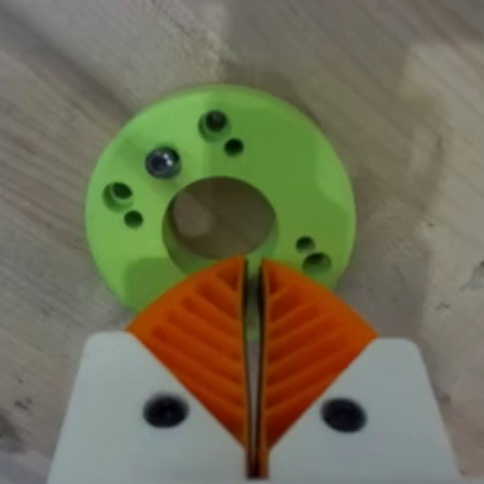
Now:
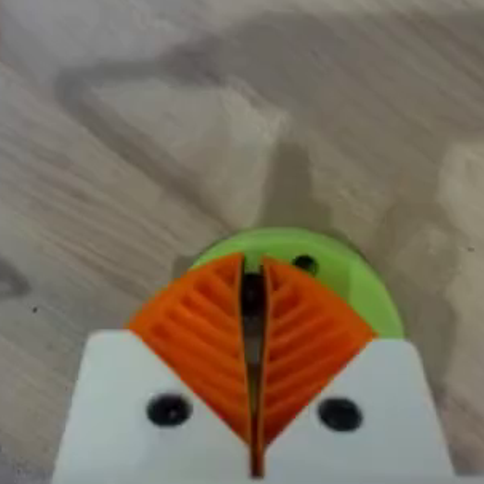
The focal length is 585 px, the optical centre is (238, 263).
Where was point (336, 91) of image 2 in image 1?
[312, 52]
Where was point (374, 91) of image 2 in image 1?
[352, 56]
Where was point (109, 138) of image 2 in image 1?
[59, 84]
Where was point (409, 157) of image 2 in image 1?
[381, 128]
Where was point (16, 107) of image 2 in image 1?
out of view
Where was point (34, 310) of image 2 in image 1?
out of view
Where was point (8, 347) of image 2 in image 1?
out of view
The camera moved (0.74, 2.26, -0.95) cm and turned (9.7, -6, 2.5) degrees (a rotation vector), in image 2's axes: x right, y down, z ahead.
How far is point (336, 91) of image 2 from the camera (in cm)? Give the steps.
In image 1: (312, 52)
Lens distortion: small
Corrected for the turn = (312, 52) rotated by (-9.7, 6, -2.5) degrees = (364, 152)
Disparity in y = 152 - 91 = 61 px
Pixels from centre = 152 - 263 = -111 px
Depth = (focal length × move down - pixels from centre × move ahead) / disparity = (585 × 2.26 - (-111) × (-0.95)) / 61 = (1322.1 - 105.45) / 61 = 1216.65 / 61 = 19.9 cm
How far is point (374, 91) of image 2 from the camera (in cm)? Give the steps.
In image 1: (352, 56)
Lens distortion: small
Corrected for the turn = (352, 56) rotated by (-9.7, 6, -2.5) degrees = (404, 153)
Disparity in y = 153 - 91 = 62 px
Pixels from centre = 153 - 263 = -110 px
Depth = (focal length × move down - pixels from centre × move ahead) / disparity = (585 × 2.26 - (-110) × (-0.95)) / 62 = (1322.1 - 104.5) / 62 = 1217.6 / 62 = 19.6 cm
